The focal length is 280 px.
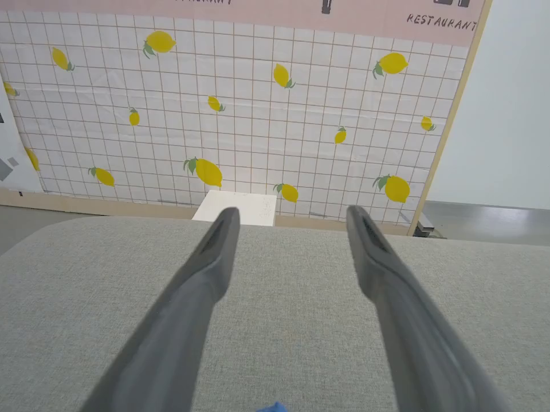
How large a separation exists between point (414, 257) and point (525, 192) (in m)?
1.086

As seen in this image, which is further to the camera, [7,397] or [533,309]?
[533,309]

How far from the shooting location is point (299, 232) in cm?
38.7

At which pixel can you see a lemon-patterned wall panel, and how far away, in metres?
[237,114], 0.779 metres

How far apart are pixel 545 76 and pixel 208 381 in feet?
4.101

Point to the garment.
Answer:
[274, 410]

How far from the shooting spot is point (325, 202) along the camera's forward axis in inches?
35.85

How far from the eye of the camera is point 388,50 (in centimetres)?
67.5

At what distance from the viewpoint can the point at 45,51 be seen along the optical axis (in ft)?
2.352

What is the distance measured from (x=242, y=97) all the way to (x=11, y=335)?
2.220 ft

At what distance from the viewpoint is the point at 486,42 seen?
80.0cm

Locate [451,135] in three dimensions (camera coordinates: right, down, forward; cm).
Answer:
(61.9, -24.9, 94.8)

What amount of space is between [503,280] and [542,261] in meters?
0.104

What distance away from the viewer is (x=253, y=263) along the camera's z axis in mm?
316

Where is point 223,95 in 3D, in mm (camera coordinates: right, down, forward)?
(-141, -304, 755)

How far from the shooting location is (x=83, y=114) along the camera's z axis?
0.806 metres

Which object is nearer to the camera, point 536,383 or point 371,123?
point 536,383

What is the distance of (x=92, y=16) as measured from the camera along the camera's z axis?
66.8 cm

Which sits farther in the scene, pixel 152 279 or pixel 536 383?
pixel 152 279
